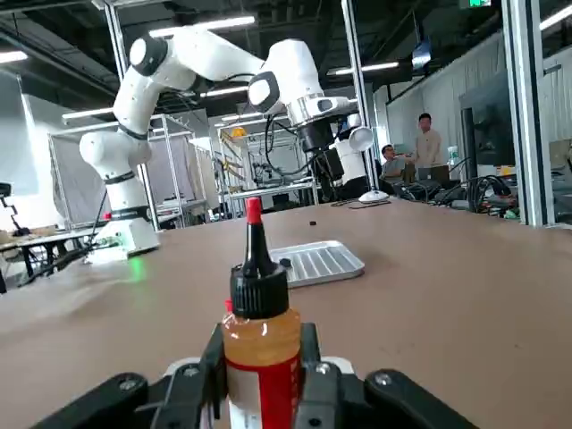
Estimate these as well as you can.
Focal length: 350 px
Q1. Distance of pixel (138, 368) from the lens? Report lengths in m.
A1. approximately 0.352 metres

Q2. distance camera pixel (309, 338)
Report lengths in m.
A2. approximately 0.133 metres

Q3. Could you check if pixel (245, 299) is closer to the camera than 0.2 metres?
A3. yes

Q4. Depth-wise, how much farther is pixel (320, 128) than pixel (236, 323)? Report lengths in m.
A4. approximately 0.506 metres

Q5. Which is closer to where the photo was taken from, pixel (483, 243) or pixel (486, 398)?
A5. pixel (486, 398)

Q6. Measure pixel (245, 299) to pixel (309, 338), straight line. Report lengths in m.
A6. approximately 0.030 metres

